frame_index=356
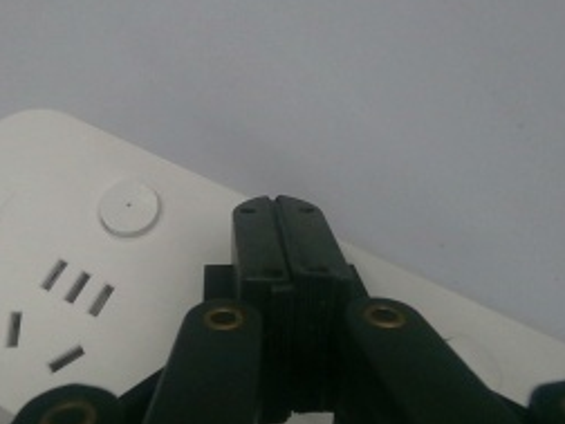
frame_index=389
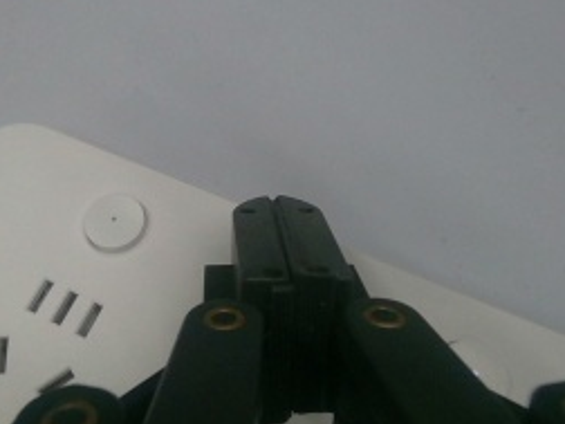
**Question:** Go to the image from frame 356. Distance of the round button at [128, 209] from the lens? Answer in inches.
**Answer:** Its depth is about 4.6 inches.

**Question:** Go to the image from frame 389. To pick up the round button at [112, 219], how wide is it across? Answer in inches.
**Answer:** 0.6 inches

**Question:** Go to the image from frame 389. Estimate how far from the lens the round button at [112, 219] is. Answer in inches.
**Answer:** About 4.4 inches.

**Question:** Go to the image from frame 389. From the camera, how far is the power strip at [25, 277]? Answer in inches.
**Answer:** Roughly 4.3 inches.

